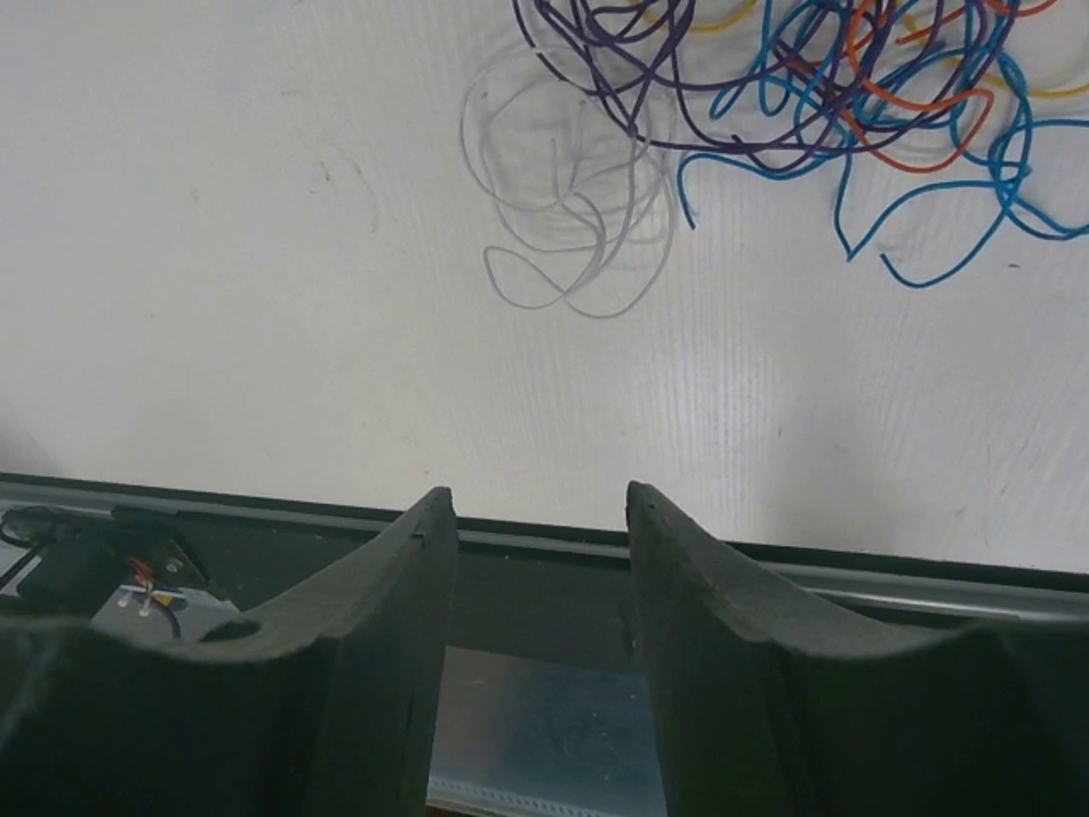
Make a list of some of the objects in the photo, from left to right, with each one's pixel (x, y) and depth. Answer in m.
white string: [594, 206]; 0.279 m
purple string: [647, 36]; 0.234 m
blue string: [822, 137]; 0.214 m
orange string: [851, 46]; 0.213 m

